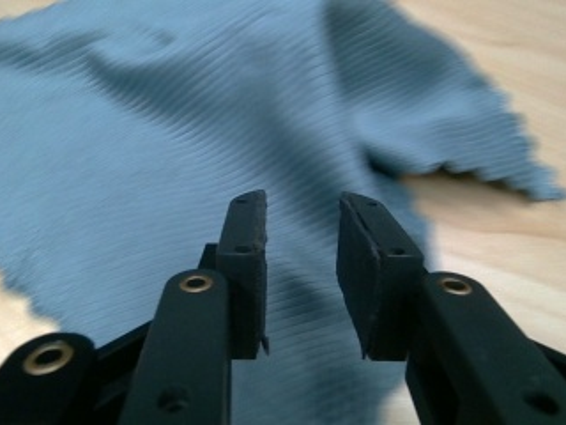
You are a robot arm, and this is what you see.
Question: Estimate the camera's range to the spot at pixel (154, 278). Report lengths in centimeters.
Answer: Approximately 11.3 centimeters.

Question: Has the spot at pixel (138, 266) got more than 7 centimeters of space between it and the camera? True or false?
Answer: True.

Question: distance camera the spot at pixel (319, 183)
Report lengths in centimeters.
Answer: Approximately 12.7 centimeters.

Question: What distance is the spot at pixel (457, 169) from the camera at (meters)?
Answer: Approximately 0.147 meters.

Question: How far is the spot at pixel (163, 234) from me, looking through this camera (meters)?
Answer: Approximately 0.122 meters.

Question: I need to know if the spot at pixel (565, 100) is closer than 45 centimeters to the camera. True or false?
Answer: True.

